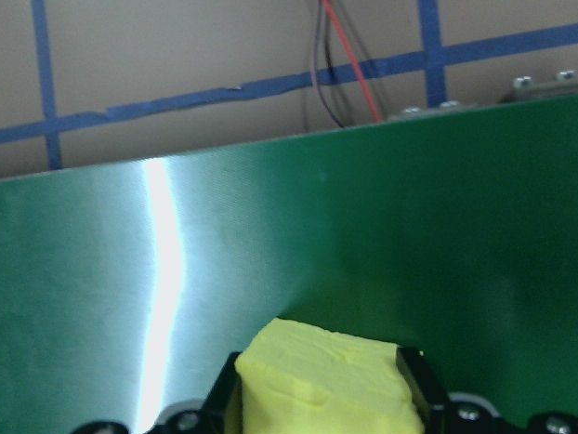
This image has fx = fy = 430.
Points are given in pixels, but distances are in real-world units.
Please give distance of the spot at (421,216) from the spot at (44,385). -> 0.194 m.
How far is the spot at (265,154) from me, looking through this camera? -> 0.179 m.
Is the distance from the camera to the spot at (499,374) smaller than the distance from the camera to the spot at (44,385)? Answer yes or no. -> Yes.
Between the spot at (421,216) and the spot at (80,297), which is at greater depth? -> The spot at (80,297).
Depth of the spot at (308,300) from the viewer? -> 0.179 m.
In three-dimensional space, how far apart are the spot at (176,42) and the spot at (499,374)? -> 0.244 m.
